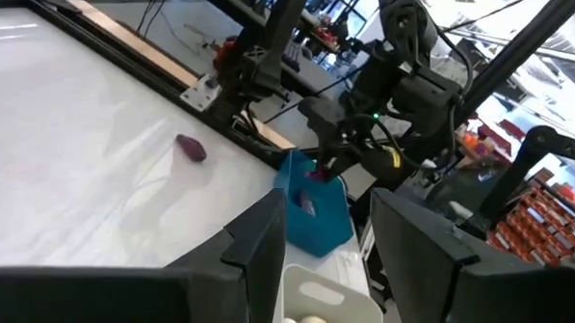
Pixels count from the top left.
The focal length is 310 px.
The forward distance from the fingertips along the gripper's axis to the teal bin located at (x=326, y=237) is 30.9 centimetres.
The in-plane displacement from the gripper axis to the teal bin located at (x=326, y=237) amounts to 2.9 centimetres to the right and 23.0 centimetres down.
